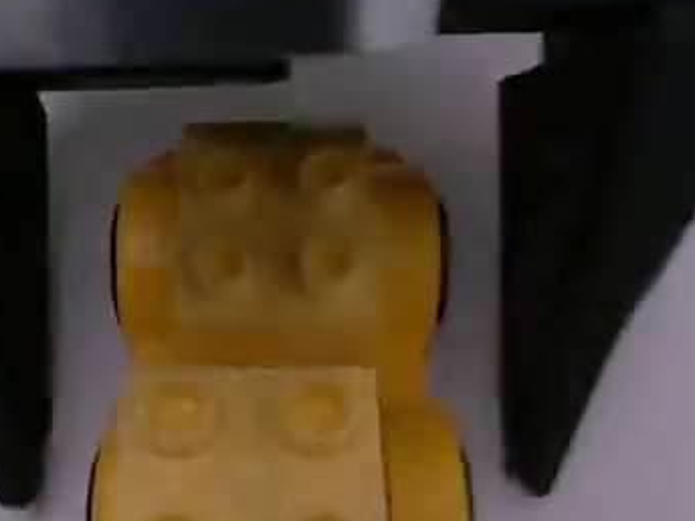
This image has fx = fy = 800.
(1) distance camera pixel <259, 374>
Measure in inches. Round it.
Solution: Roughly 4 in.
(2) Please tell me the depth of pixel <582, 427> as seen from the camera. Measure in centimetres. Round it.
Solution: Roughly 16 cm.
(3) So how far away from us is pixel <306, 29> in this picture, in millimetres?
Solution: Roughly 75 mm.
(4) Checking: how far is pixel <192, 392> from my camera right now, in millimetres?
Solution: Roughly 95 mm.
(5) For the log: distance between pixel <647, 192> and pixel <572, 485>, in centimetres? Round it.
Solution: Roughly 6 cm.
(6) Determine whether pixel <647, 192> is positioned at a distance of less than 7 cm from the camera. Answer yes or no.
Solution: No.
